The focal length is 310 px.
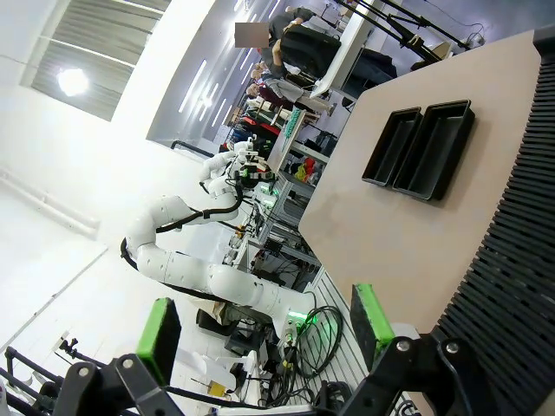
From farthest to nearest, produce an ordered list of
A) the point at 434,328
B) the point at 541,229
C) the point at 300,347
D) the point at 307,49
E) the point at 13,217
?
the point at 13,217
the point at 307,49
the point at 300,347
the point at 434,328
the point at 541,229

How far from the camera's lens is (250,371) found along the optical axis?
1175 millimetres

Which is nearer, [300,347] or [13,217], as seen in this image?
[300,347]

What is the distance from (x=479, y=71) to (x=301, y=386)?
3.179 feet

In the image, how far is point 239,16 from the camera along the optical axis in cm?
488.1

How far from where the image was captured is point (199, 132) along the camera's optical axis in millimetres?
6001

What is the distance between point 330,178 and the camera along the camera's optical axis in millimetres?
1076

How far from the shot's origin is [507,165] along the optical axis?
343mm

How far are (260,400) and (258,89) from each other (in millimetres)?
5165

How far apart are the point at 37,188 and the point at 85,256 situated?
140.1cm

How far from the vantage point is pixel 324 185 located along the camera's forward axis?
43.34 inches

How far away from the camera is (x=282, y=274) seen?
131.25 inches

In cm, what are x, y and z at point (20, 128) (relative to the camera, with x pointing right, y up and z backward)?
(-384.9, 129.6, -342.1)

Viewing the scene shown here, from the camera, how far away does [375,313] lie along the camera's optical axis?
0.115 m

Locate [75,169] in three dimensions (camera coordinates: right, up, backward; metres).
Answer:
(-2.791, 0.635, -3.680)

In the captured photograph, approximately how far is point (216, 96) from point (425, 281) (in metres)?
6.260

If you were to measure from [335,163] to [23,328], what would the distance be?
2775mm

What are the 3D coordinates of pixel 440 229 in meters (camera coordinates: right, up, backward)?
(0.252, -0.021, -0.443)

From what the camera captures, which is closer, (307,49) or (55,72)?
(307,49)

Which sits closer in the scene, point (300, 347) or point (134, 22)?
point (300, 347)

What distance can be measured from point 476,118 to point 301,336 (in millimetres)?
872

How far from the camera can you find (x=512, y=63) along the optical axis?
367mm

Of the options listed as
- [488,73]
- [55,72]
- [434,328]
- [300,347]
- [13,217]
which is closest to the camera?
[434,328]
